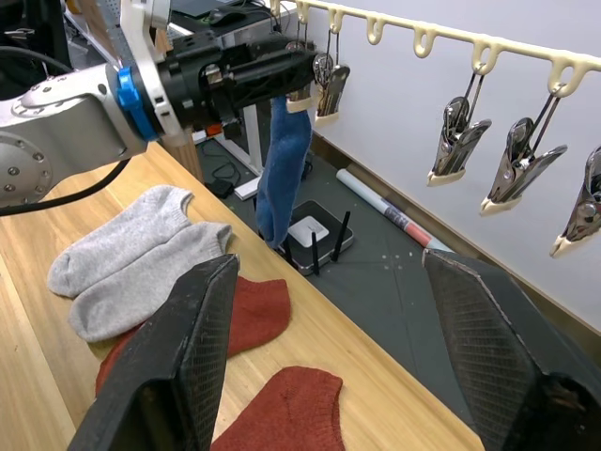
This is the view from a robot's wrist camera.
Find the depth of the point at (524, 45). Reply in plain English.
The camera is 20.0 cm from the point at (524, 45).
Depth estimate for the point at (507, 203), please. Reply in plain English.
Roughly 24.7 cm.
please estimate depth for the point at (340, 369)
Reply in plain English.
The depth is 33.7 cm.
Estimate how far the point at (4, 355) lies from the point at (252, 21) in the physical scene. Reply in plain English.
102.9 cm or so.
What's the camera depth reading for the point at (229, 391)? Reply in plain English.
Estimated at 32.2 cm.
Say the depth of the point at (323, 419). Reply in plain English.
Looks like 30.4 cm.
